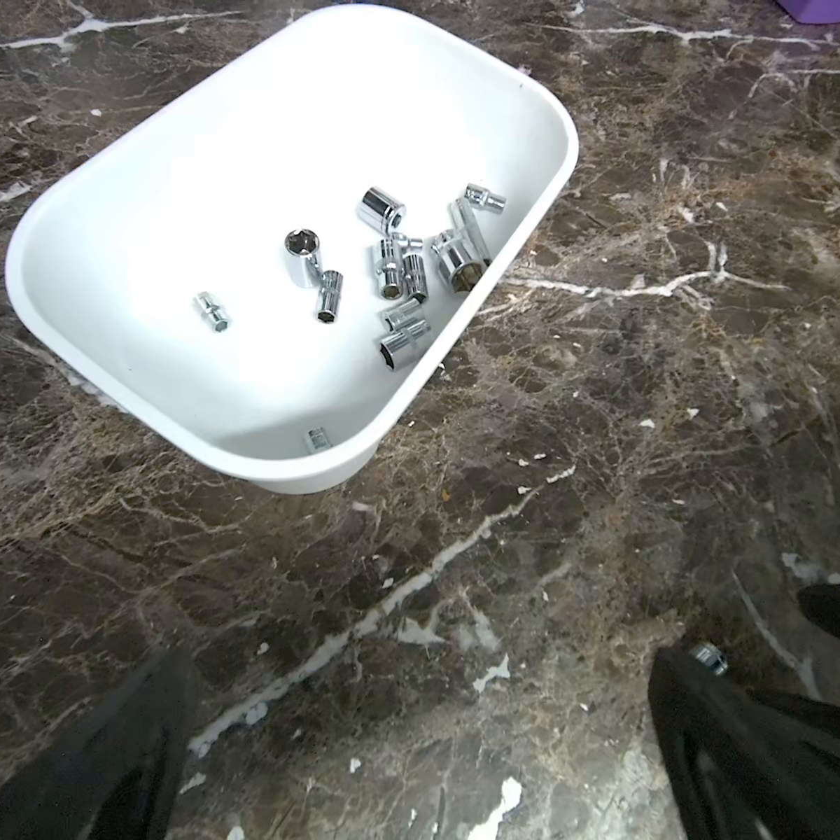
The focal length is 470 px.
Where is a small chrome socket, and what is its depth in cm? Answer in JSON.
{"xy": [331, 281], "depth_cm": 25.2}
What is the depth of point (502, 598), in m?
0.208
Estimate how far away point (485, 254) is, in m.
0.272
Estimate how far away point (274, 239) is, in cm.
26.6
